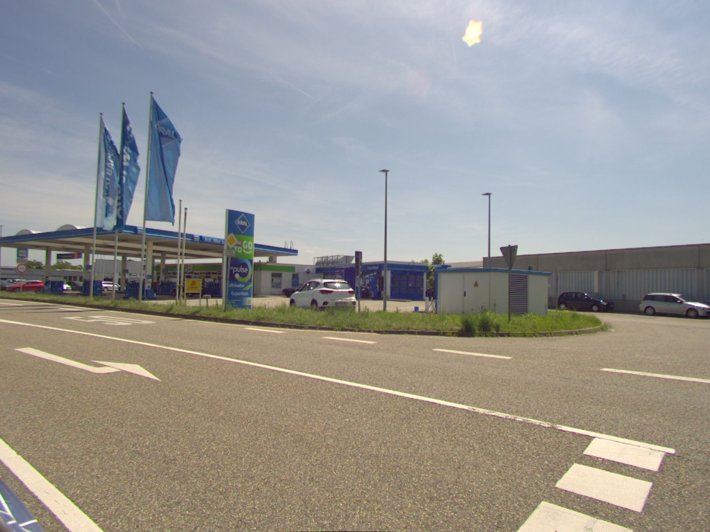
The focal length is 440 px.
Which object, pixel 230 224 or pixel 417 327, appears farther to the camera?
pixel 230 224

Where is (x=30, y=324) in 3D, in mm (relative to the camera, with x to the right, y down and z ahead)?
(-10008, 1763, 13376)

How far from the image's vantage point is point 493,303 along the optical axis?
1653 cm

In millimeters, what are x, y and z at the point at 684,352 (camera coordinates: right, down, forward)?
(7712, 1975, 10583)

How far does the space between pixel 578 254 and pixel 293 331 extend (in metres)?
31.5

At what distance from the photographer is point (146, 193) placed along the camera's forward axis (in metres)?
20.6

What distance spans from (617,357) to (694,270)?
2773cm

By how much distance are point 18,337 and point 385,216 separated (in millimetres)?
13351

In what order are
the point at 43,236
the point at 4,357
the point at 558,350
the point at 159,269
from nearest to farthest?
the point at 4,357
the point at 558,350
the point at 43,236
the point at 159,269

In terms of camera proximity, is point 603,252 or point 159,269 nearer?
point 603,252

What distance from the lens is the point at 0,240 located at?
44.0 meters

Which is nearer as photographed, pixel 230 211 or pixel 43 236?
pixel 230 211

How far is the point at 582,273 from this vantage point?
36533 mm

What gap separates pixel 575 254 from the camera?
121 ft

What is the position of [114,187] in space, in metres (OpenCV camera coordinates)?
(-12.84, -4.05, 23.29)

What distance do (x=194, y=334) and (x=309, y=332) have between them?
3088mm

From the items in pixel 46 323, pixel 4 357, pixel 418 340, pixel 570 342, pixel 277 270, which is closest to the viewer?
pixel 4 357

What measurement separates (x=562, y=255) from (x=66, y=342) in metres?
36.9

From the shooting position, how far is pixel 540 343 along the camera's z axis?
36.8 feet

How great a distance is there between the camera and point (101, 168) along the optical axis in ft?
77.4

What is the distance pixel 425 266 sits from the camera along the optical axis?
47.4 metres

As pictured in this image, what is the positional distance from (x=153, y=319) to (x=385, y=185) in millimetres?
10659

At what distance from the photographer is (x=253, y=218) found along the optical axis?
17.2 m
